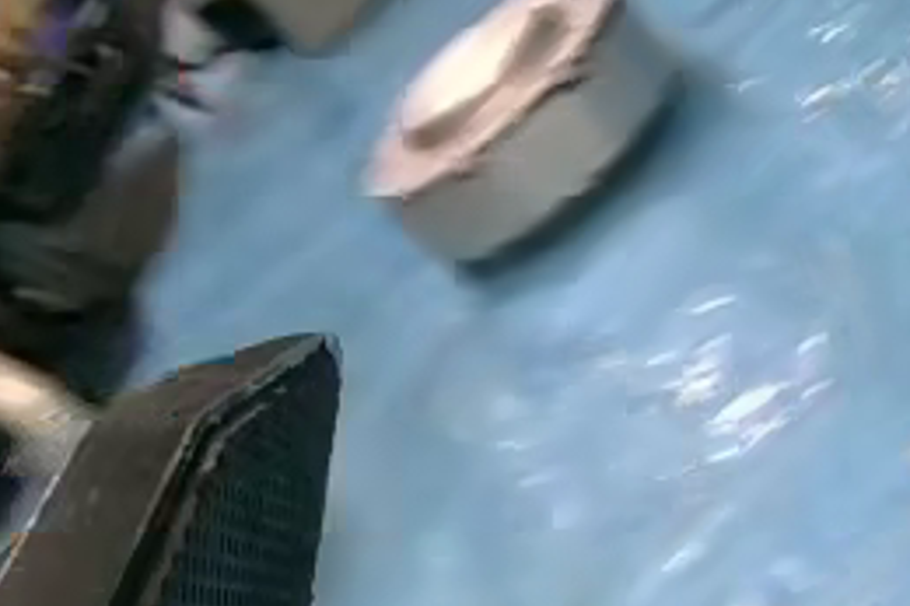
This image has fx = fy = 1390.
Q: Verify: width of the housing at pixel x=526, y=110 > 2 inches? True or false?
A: True
